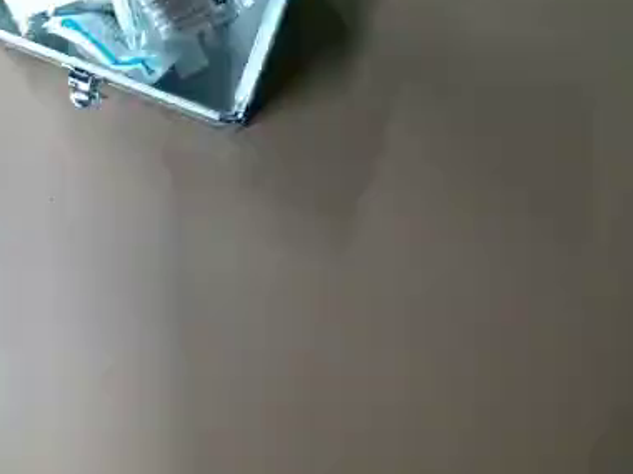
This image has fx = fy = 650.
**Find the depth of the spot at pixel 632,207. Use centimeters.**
about 65.4 centimetres

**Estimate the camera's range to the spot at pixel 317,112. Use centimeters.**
about 61.1 centimetres

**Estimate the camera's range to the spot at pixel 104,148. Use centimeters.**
about 59.2 centimetres

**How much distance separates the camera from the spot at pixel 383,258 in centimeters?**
about 63.3 centimetres

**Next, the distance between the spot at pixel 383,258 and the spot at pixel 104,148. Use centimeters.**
about 28.4 centimetres

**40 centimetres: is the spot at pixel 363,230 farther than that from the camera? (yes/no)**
yes

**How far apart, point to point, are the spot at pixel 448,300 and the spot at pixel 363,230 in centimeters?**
about 10.9 centimetres

